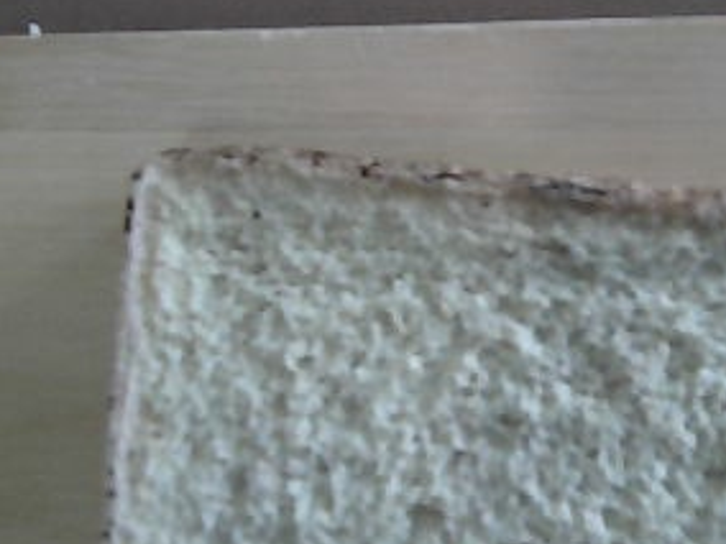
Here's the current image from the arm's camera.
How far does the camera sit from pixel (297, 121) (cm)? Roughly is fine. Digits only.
18
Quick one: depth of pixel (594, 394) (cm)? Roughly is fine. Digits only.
16
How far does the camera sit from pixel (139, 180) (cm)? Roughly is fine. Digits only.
18
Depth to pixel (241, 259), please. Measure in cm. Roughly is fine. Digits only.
17
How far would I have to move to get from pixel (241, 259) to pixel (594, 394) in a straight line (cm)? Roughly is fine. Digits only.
5
